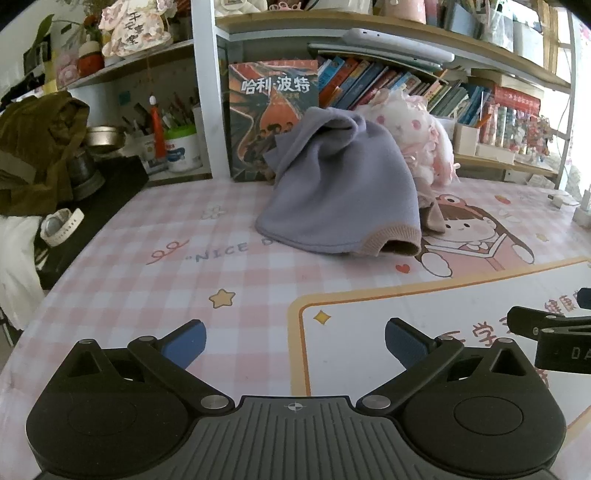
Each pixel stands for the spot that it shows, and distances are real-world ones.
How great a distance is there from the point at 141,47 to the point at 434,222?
1.936 feet

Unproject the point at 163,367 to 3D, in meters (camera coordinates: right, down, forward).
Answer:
(-0.039, 0.033, 0.069)

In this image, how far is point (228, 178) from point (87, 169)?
28.3cm

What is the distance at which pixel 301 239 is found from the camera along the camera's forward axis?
31.2cm

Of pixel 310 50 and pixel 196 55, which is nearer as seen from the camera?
pixel 196 55

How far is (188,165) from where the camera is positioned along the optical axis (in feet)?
1.85

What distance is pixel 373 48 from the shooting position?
0.41 metres

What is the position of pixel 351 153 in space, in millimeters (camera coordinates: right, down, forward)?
(70, -128, 328)

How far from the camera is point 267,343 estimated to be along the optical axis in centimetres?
21.2

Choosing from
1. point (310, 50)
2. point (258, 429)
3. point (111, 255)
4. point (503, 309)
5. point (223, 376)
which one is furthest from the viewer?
point (310, 50)

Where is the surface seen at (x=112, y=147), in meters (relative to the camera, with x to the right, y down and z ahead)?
(-0.435, -0.253, 0.509)

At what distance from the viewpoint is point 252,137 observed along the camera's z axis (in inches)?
18.08

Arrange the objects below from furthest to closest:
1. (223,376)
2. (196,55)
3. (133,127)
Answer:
(133,127)
(196,55)
(223,376)

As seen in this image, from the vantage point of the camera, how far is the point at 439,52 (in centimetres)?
35.7

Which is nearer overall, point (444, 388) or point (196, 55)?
point (444, 388)

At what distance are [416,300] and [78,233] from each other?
18.47 inches

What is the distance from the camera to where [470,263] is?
0.918 feet

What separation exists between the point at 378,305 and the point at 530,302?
0.19 meters

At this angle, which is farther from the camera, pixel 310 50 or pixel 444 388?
pixel 310 50

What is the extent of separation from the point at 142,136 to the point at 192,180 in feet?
0.82

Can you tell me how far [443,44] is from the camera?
1.363ft

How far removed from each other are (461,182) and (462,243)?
0.26 meters

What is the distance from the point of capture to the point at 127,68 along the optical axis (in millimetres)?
491
